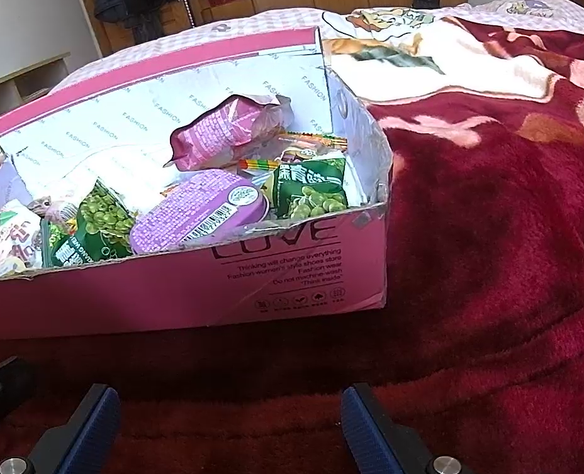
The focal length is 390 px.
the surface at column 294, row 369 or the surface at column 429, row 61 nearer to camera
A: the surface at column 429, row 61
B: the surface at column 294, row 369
B
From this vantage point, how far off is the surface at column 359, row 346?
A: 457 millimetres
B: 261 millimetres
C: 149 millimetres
C
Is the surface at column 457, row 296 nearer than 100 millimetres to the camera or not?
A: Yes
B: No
B
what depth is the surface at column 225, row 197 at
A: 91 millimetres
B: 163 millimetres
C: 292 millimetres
B
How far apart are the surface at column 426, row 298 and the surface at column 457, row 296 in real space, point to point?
14 millimetres
